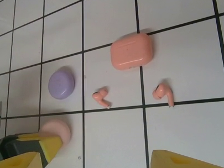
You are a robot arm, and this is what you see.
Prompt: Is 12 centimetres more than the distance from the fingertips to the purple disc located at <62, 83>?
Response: no

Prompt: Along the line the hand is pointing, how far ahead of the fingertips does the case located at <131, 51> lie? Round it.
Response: 21 centimetres

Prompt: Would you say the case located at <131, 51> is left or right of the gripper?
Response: right

